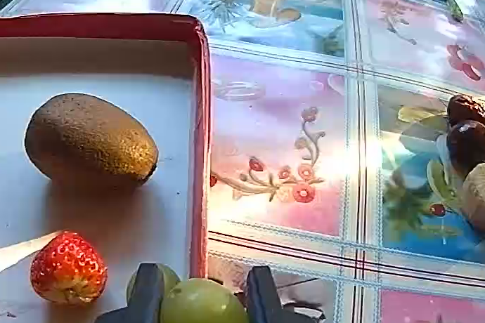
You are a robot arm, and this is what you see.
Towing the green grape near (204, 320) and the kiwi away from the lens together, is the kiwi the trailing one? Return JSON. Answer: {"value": "no"}
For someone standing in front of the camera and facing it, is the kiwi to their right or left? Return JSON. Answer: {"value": "right"}
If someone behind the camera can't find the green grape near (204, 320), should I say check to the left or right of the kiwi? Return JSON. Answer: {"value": "right"}
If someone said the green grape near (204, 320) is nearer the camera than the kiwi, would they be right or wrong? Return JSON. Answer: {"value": "right"}
